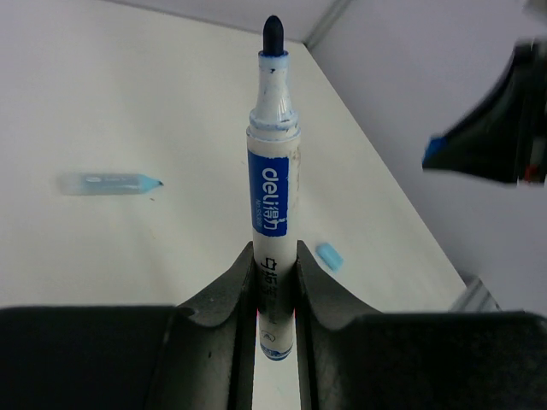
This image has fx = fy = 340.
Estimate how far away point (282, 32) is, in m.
0.079
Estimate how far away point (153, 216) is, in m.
0.382
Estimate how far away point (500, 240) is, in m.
0.711
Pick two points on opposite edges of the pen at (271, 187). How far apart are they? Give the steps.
Real size ≈ 1.4 cm
Endpoints: (249, 187), (297, 187)
Size in the image = 297 − 249 = 48 px
